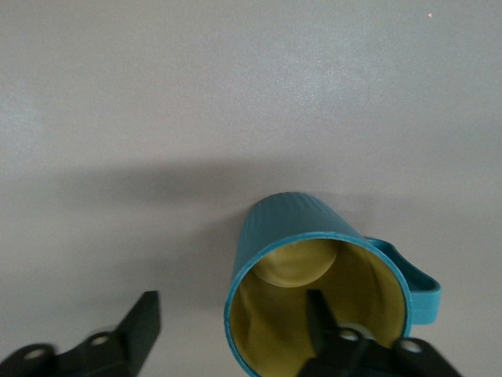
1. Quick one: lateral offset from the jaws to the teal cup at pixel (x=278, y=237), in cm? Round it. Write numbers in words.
right: two centimetres
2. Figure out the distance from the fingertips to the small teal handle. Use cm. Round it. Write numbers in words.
ten centimetres
